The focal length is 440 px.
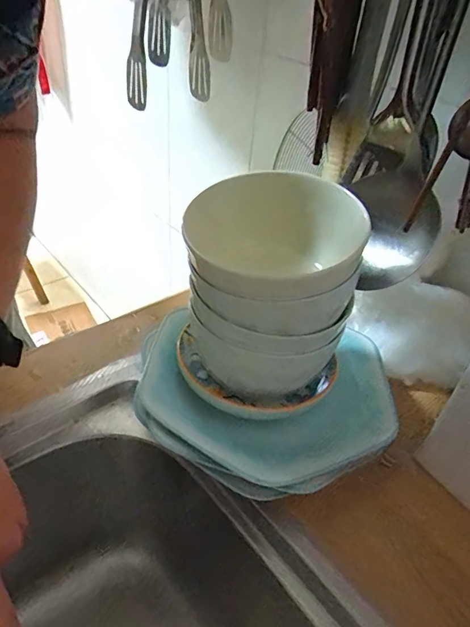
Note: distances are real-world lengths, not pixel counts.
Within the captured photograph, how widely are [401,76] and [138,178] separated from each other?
105.3cm

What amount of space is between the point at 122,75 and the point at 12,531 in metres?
1.401

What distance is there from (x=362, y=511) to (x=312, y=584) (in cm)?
6.6

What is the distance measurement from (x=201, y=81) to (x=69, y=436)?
44.0cm

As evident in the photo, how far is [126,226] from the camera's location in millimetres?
1373

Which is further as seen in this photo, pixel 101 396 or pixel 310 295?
pixel 101 396

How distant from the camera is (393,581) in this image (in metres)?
0.291

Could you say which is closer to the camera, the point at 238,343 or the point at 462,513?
the point at 238,343

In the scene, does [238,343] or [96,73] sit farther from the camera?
[96,73]

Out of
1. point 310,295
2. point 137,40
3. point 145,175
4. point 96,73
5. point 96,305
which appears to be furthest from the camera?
point 96,305

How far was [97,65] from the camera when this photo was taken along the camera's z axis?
138.8cm

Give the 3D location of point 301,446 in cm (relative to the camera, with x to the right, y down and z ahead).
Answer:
(4.8, 9.6, 31.6)

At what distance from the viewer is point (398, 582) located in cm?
29.1

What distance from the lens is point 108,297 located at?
158.9 centimetres

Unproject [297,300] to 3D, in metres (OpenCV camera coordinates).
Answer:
(0.037, -0.008, 0.261)

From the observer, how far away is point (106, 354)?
0.426 m

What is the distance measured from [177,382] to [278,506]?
119 millimetres

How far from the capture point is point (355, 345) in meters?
0.406

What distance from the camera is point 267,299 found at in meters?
0.263

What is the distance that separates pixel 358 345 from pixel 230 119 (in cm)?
54.7

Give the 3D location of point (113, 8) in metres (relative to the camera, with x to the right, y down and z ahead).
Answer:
(-0.356, -0.890, 1.285)

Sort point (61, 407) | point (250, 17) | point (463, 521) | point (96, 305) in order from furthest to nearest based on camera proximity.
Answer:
point (96, 305) → point (250, 17) → point (61, 407) → point (463, 521)

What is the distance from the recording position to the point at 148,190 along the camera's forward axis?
1248 millimetres
